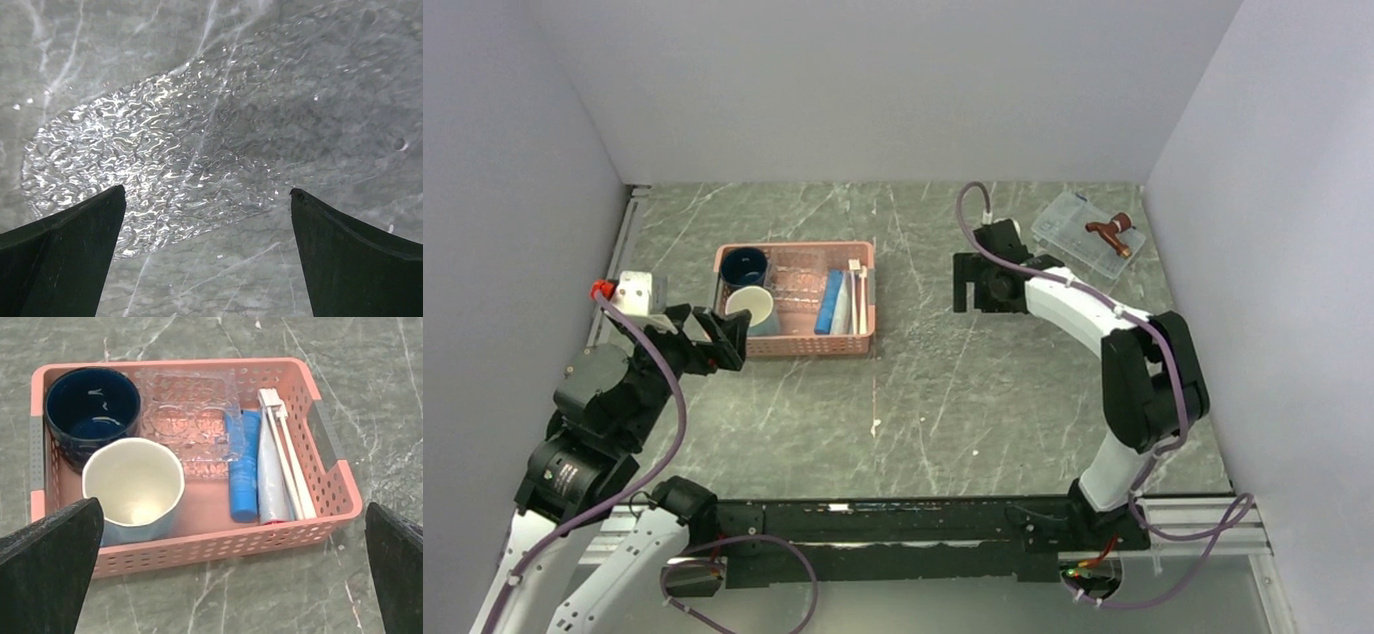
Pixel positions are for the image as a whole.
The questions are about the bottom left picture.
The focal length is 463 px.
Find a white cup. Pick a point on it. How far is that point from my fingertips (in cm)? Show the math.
Where the fingertips would meet: at (232, 511), depth ≈ 14.9 cm
White cup: at (133, 488), depth ≈ 40.3 cm
Ahead = object depth − fingertip depth = 40.3 − 14.9 = 25.4 cm
Right of the fingertips ≈ -9.7 cm
Down from the fingertips ≈ 0.9 cm
Straight-line distance = √(ahead² + right² + down²) = √(25.4² + (-9.7)² + 0.9²) = 27.2 cm
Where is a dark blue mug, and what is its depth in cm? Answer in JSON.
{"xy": [93, 406], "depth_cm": 48.3}
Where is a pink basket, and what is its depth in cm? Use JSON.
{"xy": [211, 542], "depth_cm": 41.2}
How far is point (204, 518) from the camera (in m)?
0.496
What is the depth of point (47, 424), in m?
0.431
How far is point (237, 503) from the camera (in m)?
0.485
